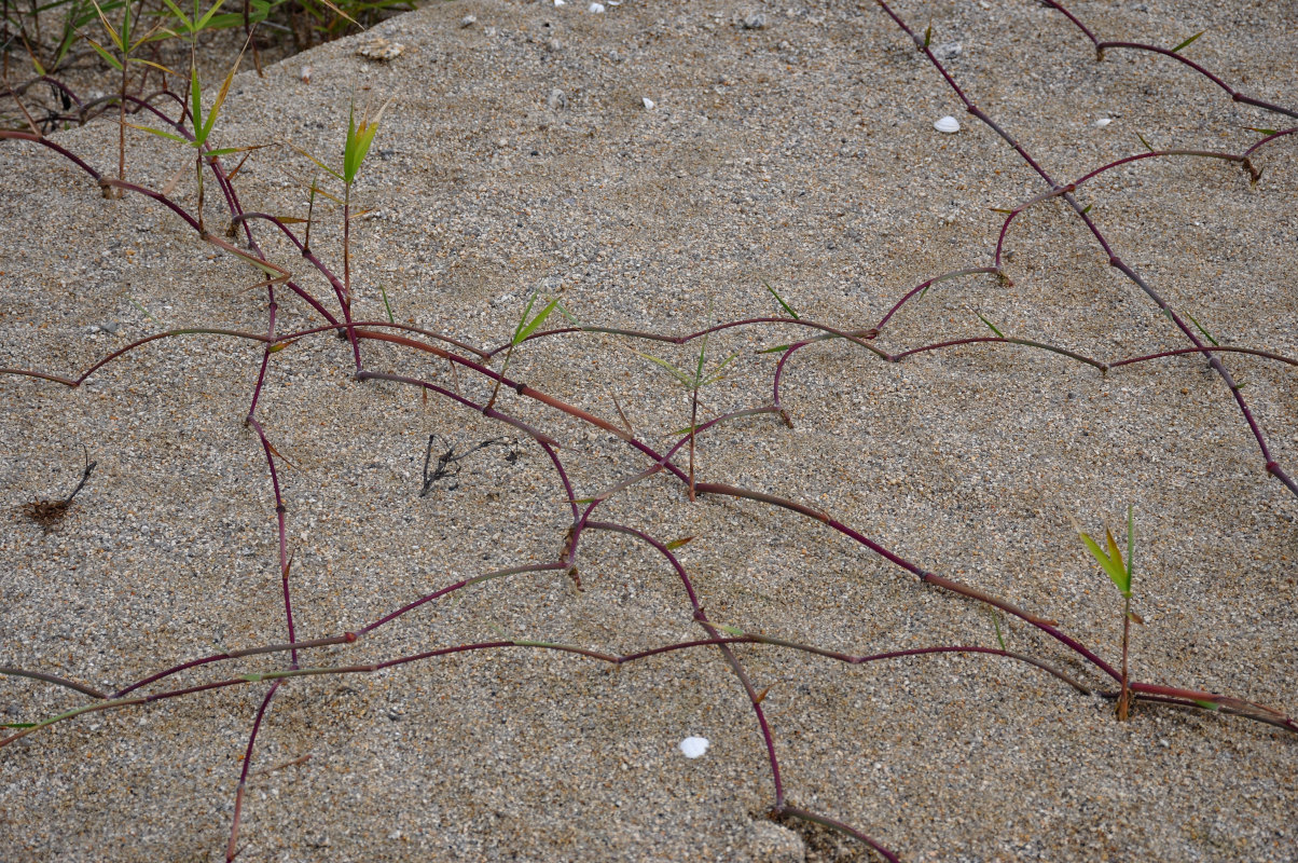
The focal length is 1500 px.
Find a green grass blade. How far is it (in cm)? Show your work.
Pixel: (1131, 546)
Edge pixels: (1128, 503), (1130, 589)
Size in the image = sqrt((1130 - 1128)^2 + (589 - 503)^2) = 86 px
True size: about 6.9 cm
Depth = focal length * true size / size in the image = 1500 * 6.9 / 86 = 120.3 cm
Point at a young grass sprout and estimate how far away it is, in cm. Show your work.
Pixel: (1124, 589)
Edge pixels: (1124, 718), (1127, 508)
Size in the image = sqrt((1127 - 1124)^2 + (718 - 508)^2) = 210 px
True size: about 16.1 cm
Depth = focal length * true size / size in the image = 1500 * 16.1 / 210 = 115.0 cm
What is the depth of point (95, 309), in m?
1.546
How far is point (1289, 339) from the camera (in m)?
1.538
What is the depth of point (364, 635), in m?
1.264
